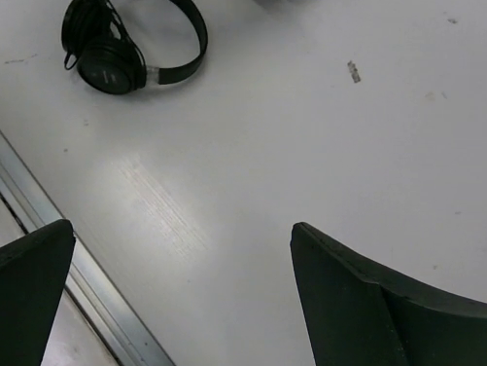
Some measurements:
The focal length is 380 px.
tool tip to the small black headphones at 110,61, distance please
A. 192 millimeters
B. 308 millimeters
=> B.
